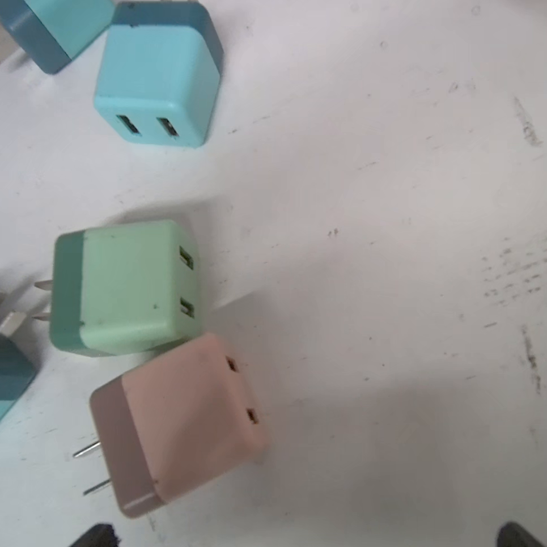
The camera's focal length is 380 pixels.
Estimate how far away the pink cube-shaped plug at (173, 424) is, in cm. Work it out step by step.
Real size ~ 4.0 cm
Endpoints: (143, 364), (203, 484)
Size in the image = sqrt((203 - 143)**2 + (484 - 364)**2) = 134 px
Depth = focal length * real size / size in the image = 380 * 4.0 / 134 = 11.3 cm
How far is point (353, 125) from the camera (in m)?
0.158
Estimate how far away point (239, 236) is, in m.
0.156
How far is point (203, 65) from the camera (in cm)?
15.2
